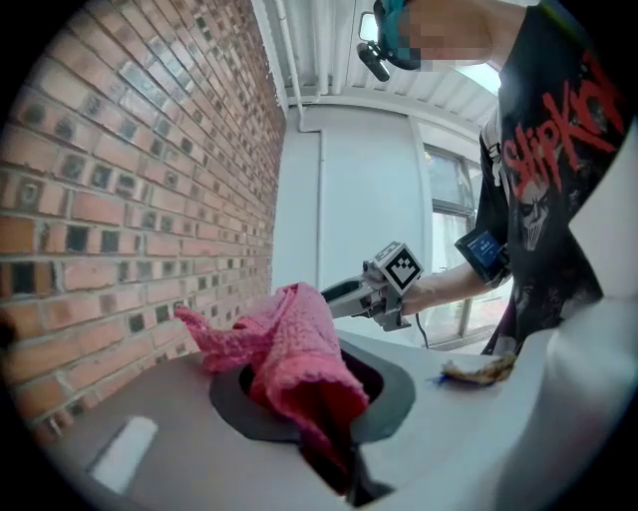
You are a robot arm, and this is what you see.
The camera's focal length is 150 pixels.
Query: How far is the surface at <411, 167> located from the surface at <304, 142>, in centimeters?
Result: 103 cm
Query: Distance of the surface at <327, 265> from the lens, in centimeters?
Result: 119 cm
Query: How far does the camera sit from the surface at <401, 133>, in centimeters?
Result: 120 cm
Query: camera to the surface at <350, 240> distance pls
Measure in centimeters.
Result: 119 cm
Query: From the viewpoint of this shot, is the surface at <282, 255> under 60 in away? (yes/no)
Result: yes
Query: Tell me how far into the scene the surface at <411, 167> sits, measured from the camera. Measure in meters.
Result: 1.19 m
